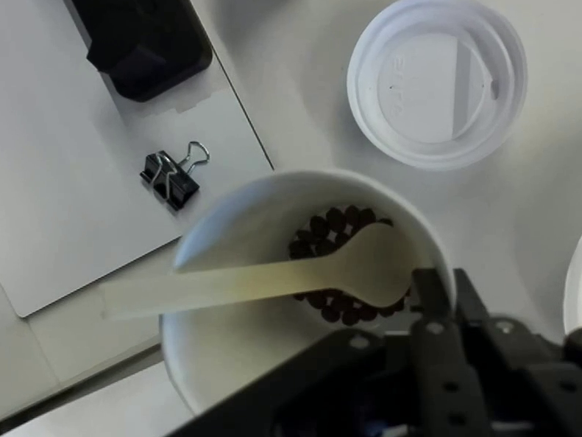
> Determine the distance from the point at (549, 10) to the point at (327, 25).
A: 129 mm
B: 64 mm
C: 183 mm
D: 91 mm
A
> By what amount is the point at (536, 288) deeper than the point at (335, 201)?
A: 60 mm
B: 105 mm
B
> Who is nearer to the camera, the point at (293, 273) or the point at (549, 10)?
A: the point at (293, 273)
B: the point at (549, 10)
A
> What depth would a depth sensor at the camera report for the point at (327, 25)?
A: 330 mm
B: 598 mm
A
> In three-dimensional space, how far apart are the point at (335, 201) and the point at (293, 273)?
31 mm
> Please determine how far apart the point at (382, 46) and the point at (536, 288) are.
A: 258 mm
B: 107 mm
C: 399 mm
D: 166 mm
D
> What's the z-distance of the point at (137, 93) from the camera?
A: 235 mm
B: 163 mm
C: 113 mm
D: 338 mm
D
